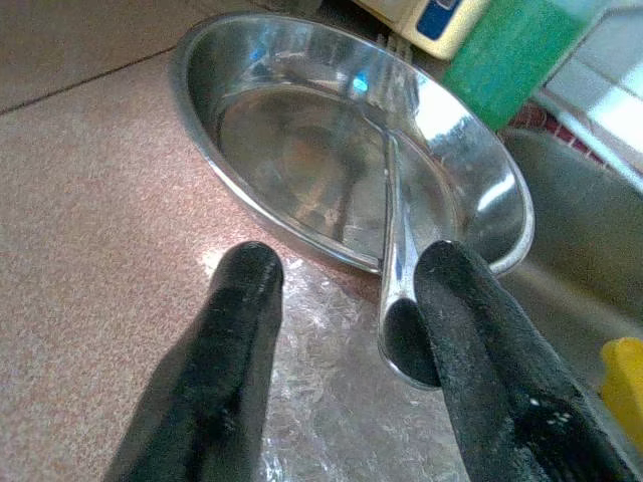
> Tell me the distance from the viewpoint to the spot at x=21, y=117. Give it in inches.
5.5 in.
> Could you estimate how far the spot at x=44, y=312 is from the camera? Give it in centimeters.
10.6 cm.
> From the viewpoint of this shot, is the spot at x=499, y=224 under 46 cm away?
Yes.
